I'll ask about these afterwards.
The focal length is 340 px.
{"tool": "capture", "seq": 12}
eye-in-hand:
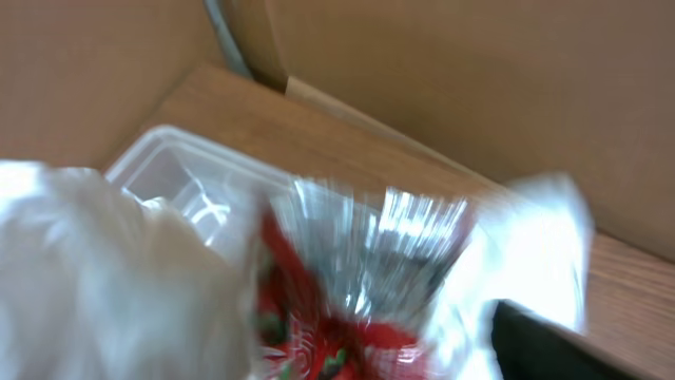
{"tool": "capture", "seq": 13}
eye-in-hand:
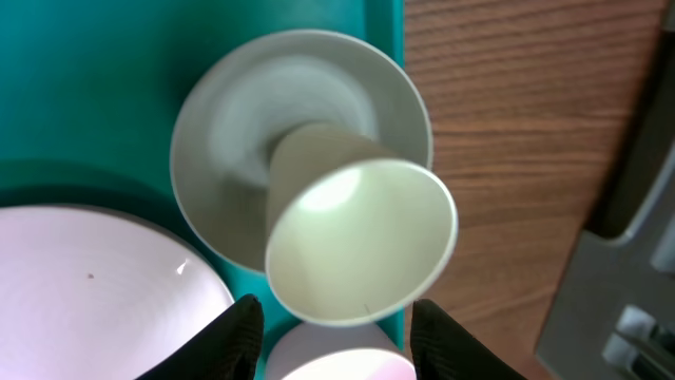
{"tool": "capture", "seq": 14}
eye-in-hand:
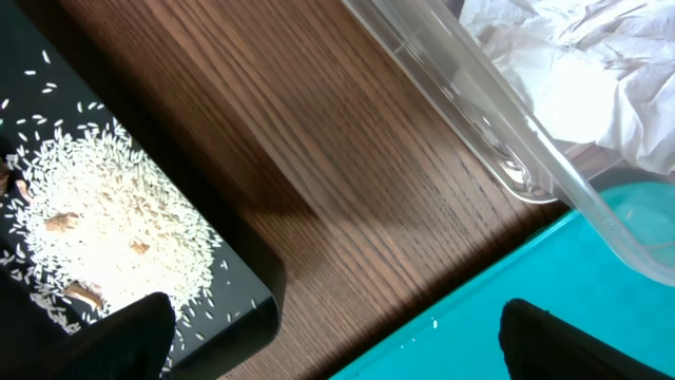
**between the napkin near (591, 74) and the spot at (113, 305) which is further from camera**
spot at (113, 305)

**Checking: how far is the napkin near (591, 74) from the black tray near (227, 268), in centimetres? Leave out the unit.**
23.6

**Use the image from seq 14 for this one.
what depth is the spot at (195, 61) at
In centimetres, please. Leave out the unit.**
19.9

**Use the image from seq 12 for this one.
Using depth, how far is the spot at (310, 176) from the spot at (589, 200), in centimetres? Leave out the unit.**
26.4

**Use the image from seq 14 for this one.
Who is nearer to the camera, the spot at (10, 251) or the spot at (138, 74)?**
spot at (138, 74)

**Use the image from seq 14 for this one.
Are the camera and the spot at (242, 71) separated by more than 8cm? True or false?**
true

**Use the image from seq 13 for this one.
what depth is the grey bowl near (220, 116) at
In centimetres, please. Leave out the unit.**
17.6

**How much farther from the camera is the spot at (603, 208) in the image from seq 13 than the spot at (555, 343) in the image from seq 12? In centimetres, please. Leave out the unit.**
21.8

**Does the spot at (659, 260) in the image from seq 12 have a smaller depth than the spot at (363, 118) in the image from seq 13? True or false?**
false

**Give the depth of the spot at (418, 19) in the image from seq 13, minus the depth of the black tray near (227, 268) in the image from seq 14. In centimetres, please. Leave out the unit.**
-3.6

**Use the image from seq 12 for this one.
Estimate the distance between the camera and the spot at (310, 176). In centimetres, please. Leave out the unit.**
38.0

